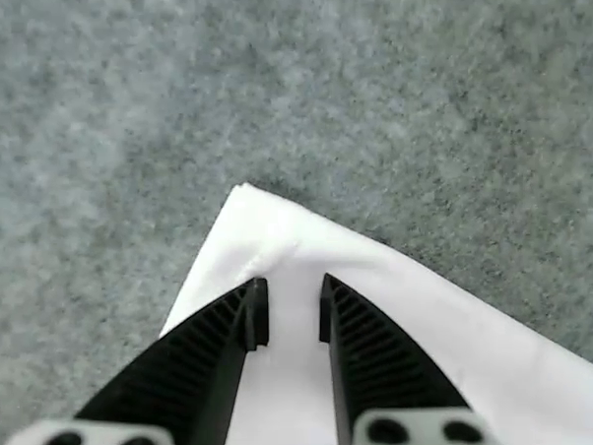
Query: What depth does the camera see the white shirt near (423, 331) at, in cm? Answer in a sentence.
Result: The z-distance from the camera to the white shirt near (423, 331) is 13.4 centimeters.
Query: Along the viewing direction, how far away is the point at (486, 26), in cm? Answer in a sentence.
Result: In camera coordinates, the point at (486, 26) has a depth of 11.7 centimeters.
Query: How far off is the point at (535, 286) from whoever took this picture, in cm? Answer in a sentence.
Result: The distance between the lens and the point at (535, 286) is 13.3 centimeters.
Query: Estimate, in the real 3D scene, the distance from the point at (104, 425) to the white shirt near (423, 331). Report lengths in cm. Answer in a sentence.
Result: A string stretched from the point at (104, 425) to the white shirt near (423, 331) would measure 9.1 centimeters.
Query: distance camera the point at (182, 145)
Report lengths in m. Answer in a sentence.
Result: The range from the camera to the point at (182, 145) is 0.113 meters.
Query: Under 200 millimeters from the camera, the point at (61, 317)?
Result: yep
